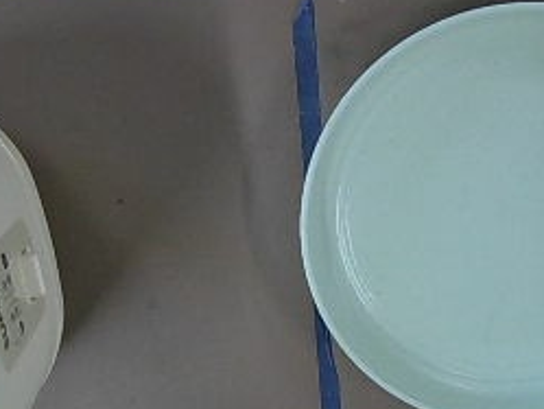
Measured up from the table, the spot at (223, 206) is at 0.0 inches.
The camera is 18.1 inches above the table.
